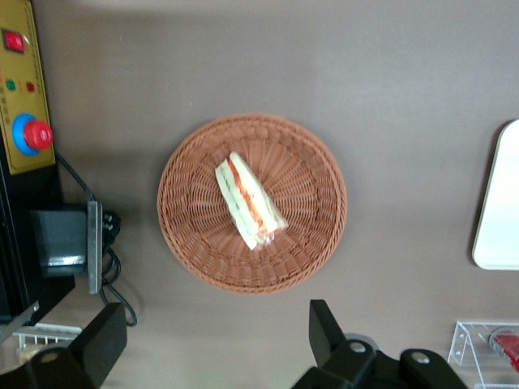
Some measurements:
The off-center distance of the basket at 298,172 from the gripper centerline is 0.074 meters right.
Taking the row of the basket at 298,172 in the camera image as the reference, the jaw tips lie below it.
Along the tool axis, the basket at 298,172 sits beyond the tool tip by 0.363 meters.
